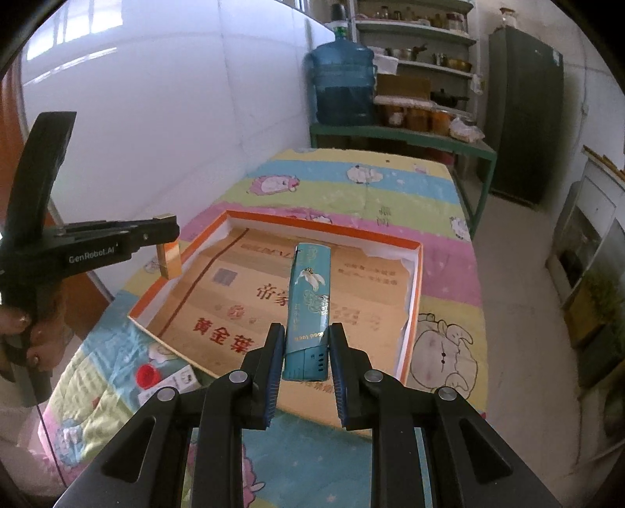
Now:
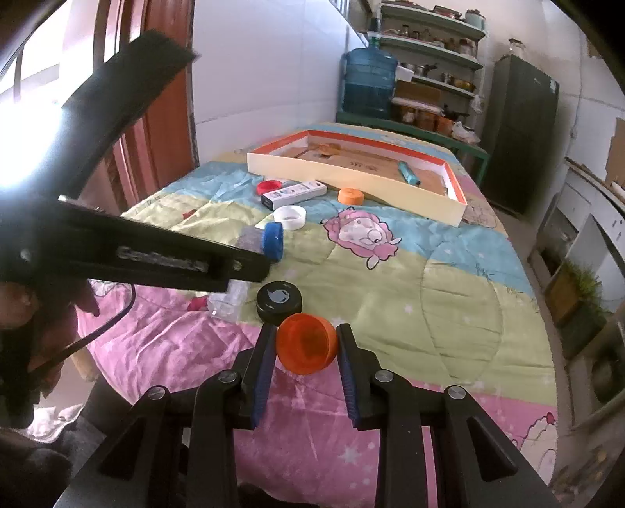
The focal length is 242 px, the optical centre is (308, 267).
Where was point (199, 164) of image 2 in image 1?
[110, 298]
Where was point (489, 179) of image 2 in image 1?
[499, 173]
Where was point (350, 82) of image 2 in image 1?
[320, 86]
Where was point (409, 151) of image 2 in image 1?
[365, 234]
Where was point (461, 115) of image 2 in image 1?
[460, 100]
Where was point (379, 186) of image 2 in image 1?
hidden
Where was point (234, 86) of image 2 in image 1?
[121, 185]
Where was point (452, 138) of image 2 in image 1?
[451, 138]
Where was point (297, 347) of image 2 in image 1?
out of view
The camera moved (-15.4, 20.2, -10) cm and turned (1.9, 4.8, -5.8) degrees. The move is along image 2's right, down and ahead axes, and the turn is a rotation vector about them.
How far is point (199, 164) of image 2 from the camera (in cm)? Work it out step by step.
Match in image 1: (110, 298)
Lens distortion: too large to triangulate
Depth by eye ≈ 36.4 cm
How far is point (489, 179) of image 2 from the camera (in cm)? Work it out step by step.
Match in image 1: (499, 173)
Lens distortion: too large to triangulate
Depth by eye ≈ 158.2 cm
